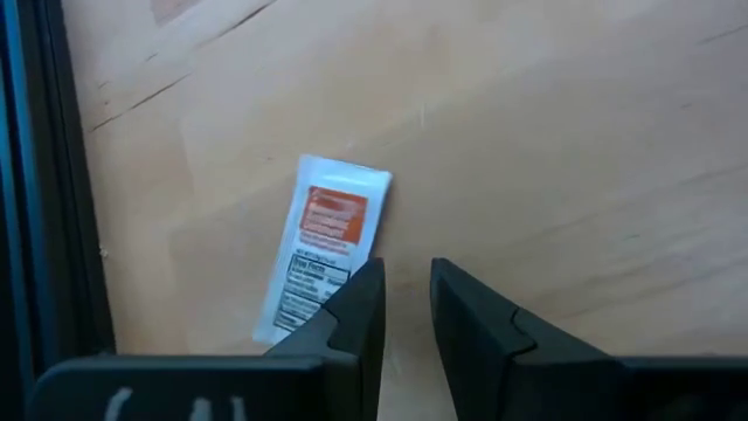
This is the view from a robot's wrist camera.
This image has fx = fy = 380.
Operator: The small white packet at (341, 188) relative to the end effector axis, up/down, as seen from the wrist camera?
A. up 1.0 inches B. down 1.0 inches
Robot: A.
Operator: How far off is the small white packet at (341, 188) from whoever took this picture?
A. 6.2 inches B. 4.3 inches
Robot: B.
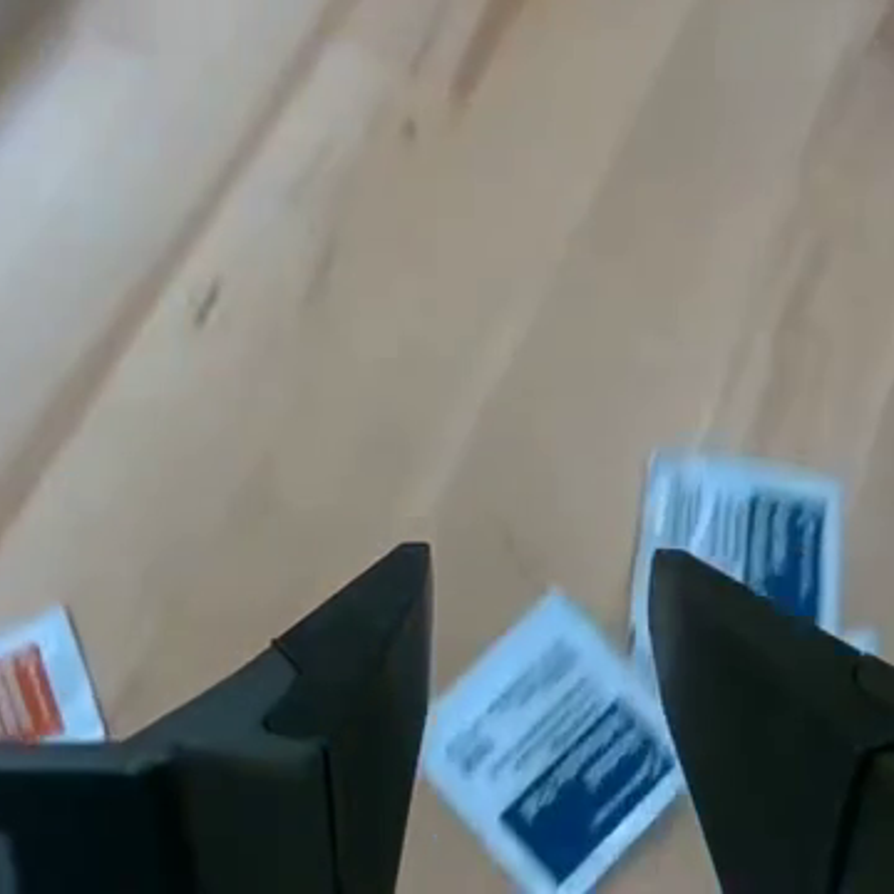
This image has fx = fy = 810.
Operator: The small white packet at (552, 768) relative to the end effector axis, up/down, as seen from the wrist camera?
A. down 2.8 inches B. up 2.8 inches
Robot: A.
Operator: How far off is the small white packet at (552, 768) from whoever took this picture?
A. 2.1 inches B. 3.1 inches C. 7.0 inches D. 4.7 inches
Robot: C.
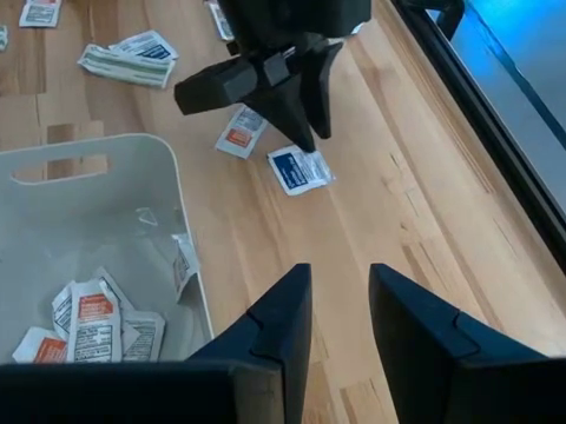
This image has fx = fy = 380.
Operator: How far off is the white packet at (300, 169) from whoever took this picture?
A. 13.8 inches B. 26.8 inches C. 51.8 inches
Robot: A.
